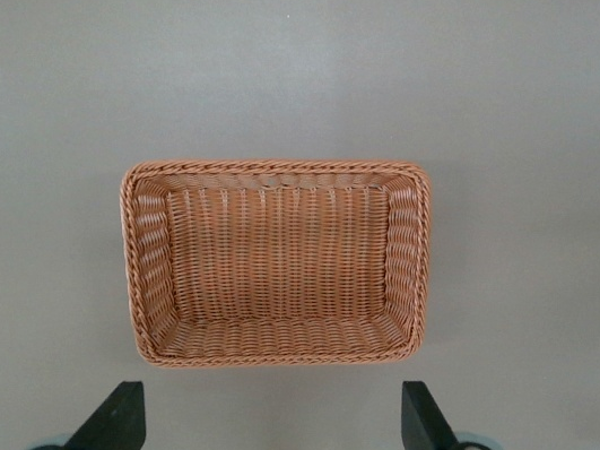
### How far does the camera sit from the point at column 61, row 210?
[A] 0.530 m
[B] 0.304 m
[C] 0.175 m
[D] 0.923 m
[A] 0.530 m

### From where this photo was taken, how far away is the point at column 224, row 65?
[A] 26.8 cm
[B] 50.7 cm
[B] 50.7 cm

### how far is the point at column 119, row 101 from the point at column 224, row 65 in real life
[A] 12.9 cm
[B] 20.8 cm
[A] 12.9 cm

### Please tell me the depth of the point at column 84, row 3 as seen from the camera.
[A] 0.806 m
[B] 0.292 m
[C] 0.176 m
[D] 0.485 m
[D] 0.485 m

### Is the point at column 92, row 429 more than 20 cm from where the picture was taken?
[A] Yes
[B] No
[B] No

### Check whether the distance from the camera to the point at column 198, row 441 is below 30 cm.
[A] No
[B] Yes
[A] No

